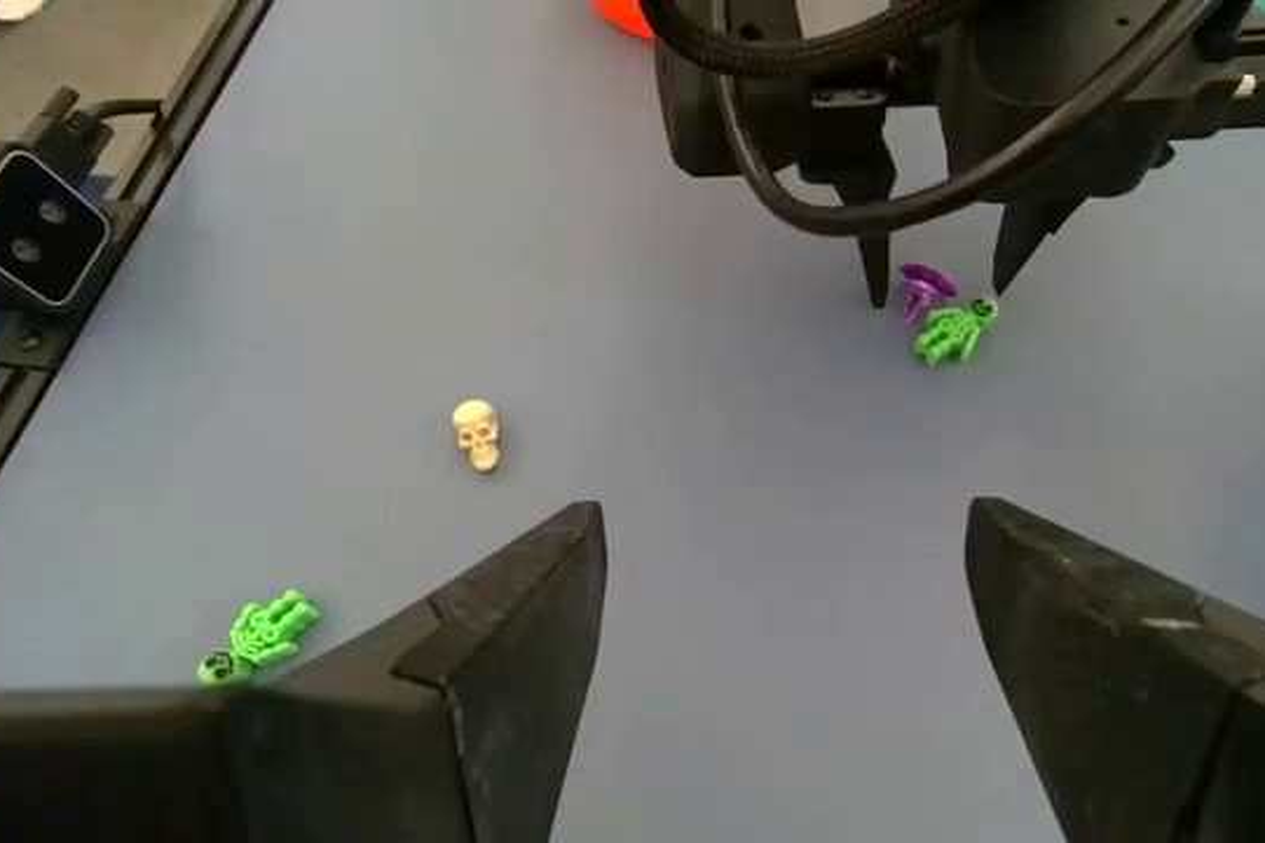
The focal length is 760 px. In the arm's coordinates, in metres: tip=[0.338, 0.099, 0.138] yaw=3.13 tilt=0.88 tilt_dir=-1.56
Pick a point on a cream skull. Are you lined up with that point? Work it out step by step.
Cream skull: at (474, 420)
Where the gripper would land if lowered vertically: (761, 706)
Error right in the picture ≈ -0.095 m
Error up in the picture ≈ 0.089 m
Picture right, in the arm's axes = (cos(yaw), sin(yaw)) = (cos(3.13), sin(3.13)) = (-1.000, 0.012)
Picture up, in the arm's axes = (-sin(yaw), cos(yaw)) = (-0.012, -1.000)
Move = error right × picture right + error up × picture up = -0.095 × (-1.000, 0.012) + 0.089 × (-0.012, -1.000) = (0.094, -0.090) m
Goal = tip + move = (0.338, 0.099) + (0.094, -0.090) = (0.432, 0.009) m
Length of the move = √(0.094² + (-0.090)²) = 0.130 m
Lined up (within 0.02 m)? 0.130 ≥ 0.02, so no
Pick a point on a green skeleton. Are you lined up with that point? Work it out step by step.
Green skeleton: at (959, 326)
Where the gripper would land if lowered vertically: (761, 706)
Error right in the picture ≈ 0.076 m
Error up in the picture ≈ 0.129 m
Picture right, in the arm's axes = (cos(yaw), sin(yaw)) = (cos(3.13), sin(3.13)) = (-1.000, 0.012)
Picture up, in the arm's axes = (-sin(yaw), cos(yaw)) = (-0.012, -1.000)
Move = error right × picture right + error up × picture up = 0.076 × (-1.000, 0.012) + 0.129 × (-0.012, -1.000) = (-0.078, -0.128) m
Goal = tip + move = (0.338, 0.099) + (-0.078, -0.128) = (0.260, -0.029) m
Length of the move = √((-0.078)² + (-0.128)²) = 0.150 m
Lined up (within 0.02 m)? 0.150 ≥ 0.02, so no
